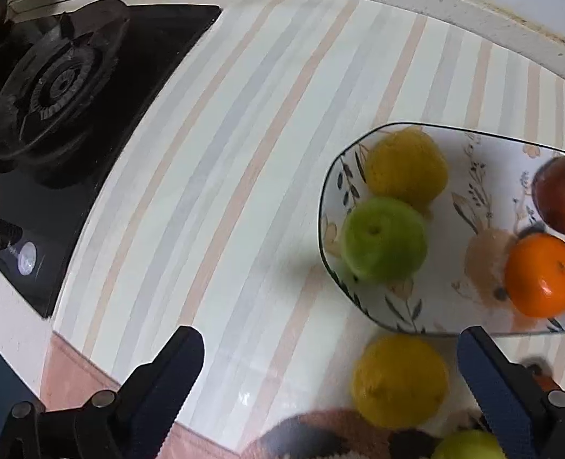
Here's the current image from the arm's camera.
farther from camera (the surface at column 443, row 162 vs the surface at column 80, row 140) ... surface at column 80, row 140
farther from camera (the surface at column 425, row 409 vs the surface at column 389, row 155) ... surface at column 389, row 155
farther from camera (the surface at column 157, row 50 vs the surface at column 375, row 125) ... surface at column 157, row 50
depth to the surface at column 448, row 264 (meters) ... 0.222
